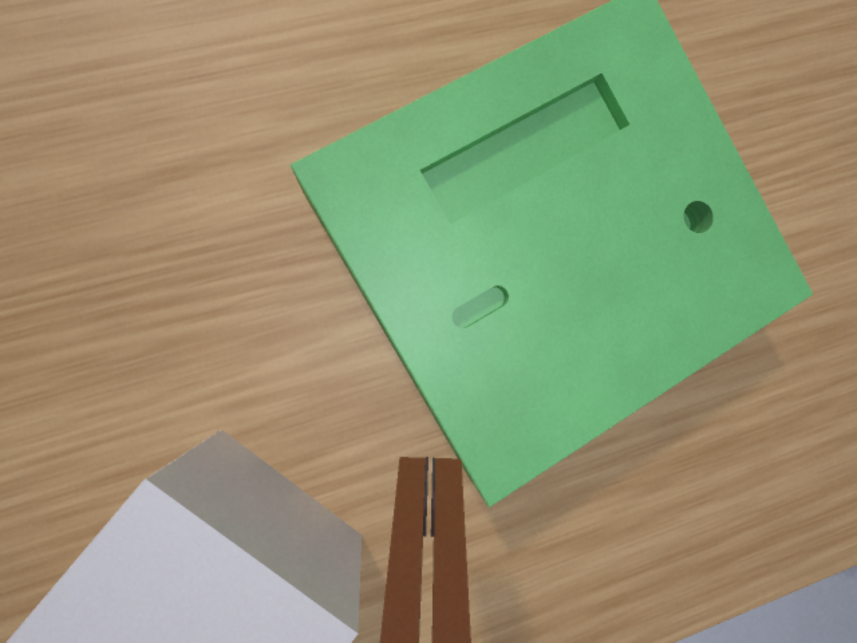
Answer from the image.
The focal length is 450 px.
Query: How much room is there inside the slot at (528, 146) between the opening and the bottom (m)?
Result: Around 0.006 m
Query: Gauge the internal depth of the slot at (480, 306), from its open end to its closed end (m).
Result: Around 0.006 m
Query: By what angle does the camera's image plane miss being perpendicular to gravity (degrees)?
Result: Around 8 deg
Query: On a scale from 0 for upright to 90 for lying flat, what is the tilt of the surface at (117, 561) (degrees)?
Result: Around 90 deg
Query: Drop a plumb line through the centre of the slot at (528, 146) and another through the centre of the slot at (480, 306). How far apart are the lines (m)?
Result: Around 0.061 m
